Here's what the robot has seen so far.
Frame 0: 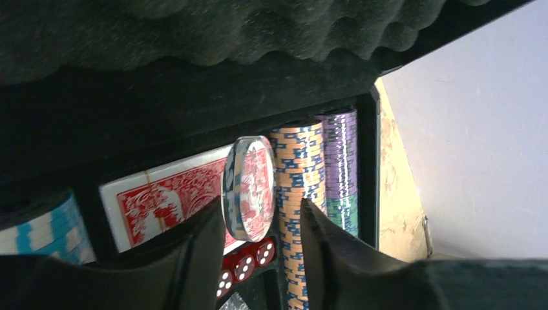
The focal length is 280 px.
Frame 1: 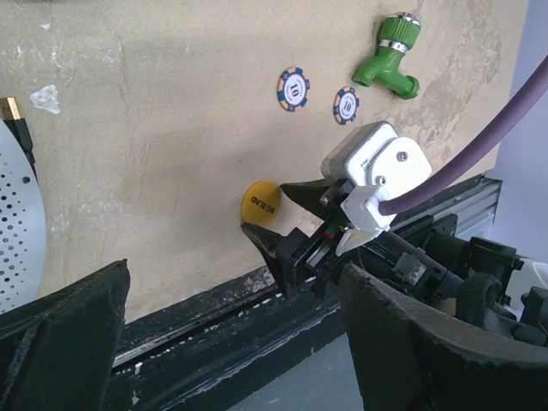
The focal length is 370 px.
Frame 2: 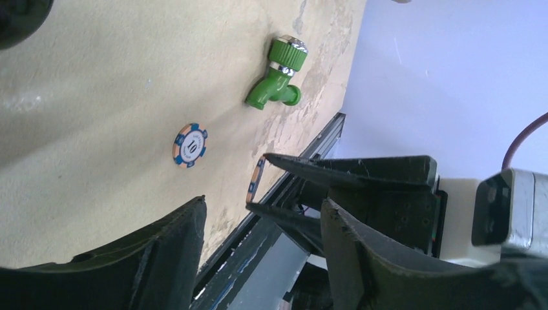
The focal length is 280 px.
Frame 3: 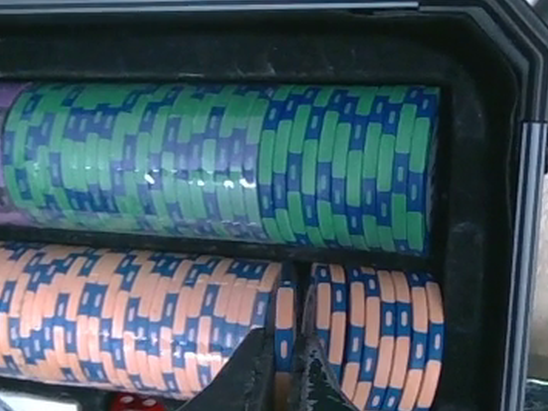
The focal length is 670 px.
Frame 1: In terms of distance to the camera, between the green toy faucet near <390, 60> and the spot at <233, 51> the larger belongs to the green toy faucet near <390, 60>.
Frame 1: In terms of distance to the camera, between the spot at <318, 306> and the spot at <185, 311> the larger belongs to the spot at <318, 306>.
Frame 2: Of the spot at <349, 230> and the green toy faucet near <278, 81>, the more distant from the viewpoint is the green toy faucet near <278, 81>.
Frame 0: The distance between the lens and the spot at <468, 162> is 14.7 inches.
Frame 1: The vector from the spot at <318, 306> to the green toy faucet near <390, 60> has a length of 11.6 inches.
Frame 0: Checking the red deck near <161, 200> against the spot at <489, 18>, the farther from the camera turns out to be the spot at <489, 18>.
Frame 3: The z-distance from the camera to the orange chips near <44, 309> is 6.9 inches.
